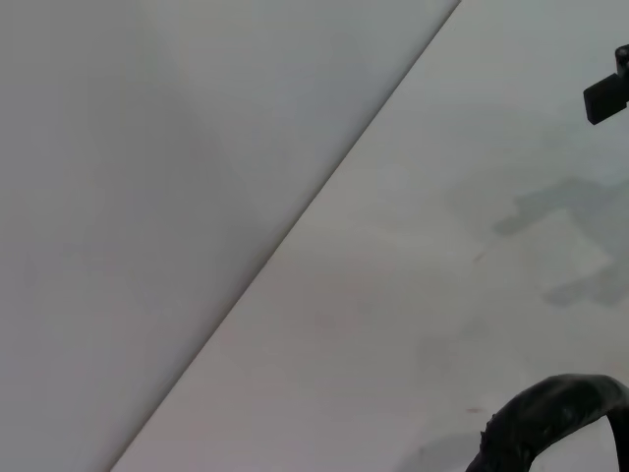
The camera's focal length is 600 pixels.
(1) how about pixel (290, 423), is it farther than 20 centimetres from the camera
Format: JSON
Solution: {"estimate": true}
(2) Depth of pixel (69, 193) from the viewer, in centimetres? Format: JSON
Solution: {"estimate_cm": 32.9}
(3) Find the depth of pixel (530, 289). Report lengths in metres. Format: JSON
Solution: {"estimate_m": 0.399}
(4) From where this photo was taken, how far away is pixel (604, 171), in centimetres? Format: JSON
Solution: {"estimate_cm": 44.5}
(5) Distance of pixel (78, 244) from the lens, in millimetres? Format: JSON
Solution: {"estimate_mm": 342}
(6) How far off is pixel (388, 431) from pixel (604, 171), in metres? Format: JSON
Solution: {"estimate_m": 0.251}
